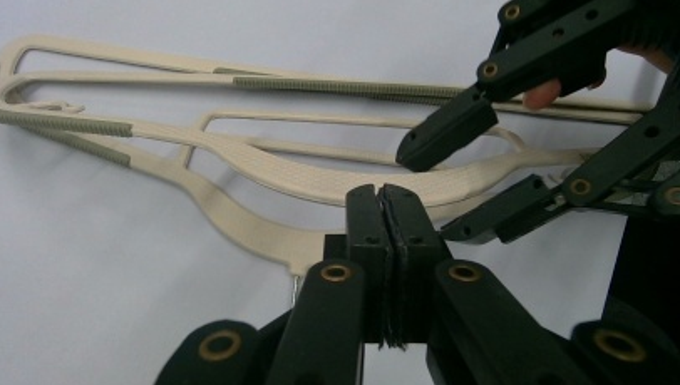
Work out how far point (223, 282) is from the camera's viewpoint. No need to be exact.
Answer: Roughly 18 cm.
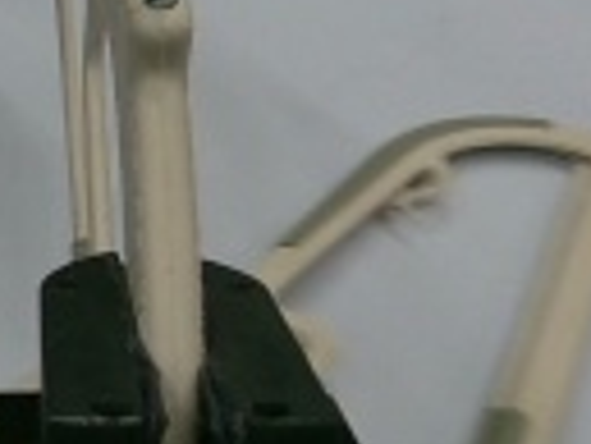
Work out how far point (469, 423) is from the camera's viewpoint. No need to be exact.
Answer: Roughly 28 cm.
